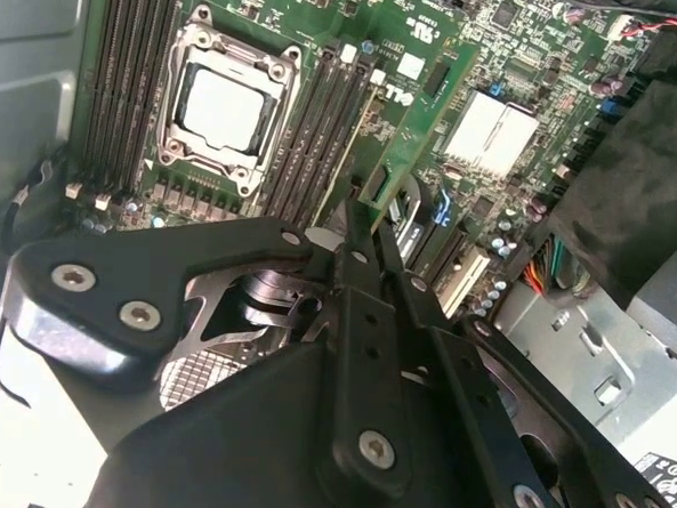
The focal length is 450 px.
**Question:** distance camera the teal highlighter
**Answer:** Not in this picture.

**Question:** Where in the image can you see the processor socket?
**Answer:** column 224, row 109

